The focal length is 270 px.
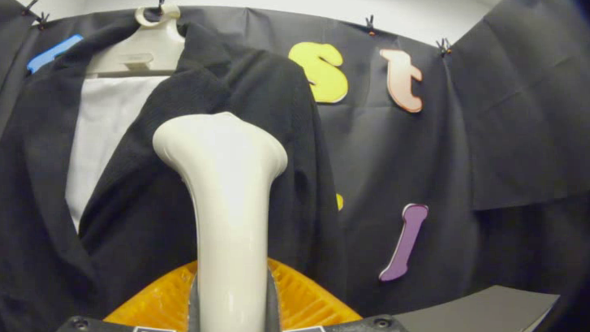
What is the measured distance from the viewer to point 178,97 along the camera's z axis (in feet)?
0.72

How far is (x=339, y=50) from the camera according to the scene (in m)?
0.84

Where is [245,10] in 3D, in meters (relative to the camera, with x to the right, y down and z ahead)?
(-0.144, -0.641, 0.795)

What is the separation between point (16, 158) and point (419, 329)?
2.359 ft

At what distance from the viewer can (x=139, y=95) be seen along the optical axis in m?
0.23

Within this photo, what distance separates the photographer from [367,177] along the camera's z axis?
0.76 m

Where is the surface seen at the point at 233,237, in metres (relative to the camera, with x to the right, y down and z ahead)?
(-0.027, 0.037, 0.114)

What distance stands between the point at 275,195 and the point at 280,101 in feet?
0.38

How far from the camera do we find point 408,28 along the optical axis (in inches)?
38.36

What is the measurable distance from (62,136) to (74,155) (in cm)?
2.8

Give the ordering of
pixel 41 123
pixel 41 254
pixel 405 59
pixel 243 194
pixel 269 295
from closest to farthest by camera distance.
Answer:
pixel 269 295 < pixel 243 194 < pixel 41 254 < pixel 41 123 < pixel 405 59

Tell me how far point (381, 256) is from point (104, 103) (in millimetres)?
817

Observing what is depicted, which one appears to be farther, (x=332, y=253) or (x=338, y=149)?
(x=338, y=149)

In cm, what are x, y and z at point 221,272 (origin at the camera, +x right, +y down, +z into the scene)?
(-3.0, 5.4, 10.4)

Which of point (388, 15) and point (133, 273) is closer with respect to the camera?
point (133, 273)

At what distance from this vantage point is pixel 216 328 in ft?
0.28

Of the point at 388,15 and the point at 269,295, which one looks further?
the point at 388,15

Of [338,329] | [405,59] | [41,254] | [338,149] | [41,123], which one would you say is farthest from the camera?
[405,59]

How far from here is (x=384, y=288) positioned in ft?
2.55

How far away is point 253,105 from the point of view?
0.26 metres

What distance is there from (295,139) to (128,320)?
229mm

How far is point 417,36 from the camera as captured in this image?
38.09 inches

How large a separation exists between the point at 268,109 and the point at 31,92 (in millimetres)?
283
